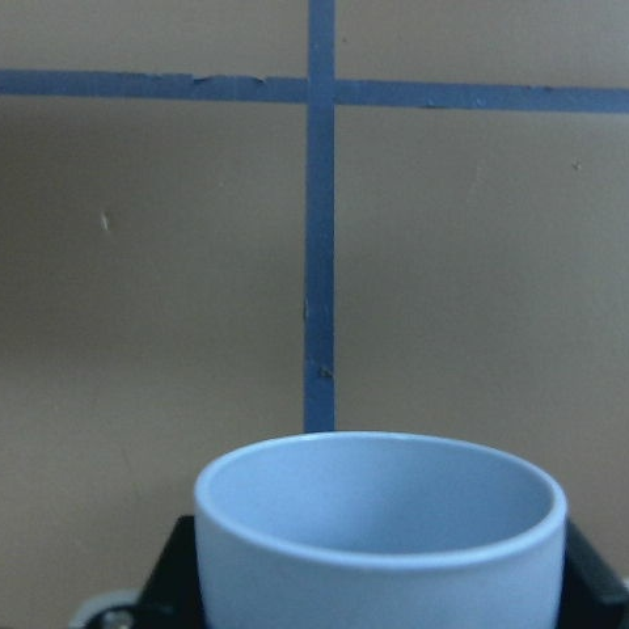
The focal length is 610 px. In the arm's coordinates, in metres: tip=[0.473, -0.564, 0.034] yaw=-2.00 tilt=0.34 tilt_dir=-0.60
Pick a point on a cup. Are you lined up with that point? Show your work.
Cup: at (326, 530)
Spot straight below the gripper: (367, 535)
Gap right in the picture ≈ -0.011 m
Gap up in the picture ≈ 0.003 m
Picture right, in the arm's axes = (cos(yaw), sin(yaw)) = (cos(-2.00), sin(-2.00)) = (-0.416, -0.909)
Picture up, in the arm's axes = (-sin(yaw), cos(yaw)) = (0.909, -0.416)
Move = gap right × picture right + gap up × picture up = -0.011 × (-0.416, -0.909) + 0.003 × (0.909, -0.416) = (0.007, 0.009) m
Goal = tip + move = (0.473, -0.564) + (0.007, 0.009) = (0.480, -0.555) m
Length of the move = √(0.007² + 0.009²) = 0.011 m
Lined up (within 0.02 m)? 0.011 < 0.02, so yes
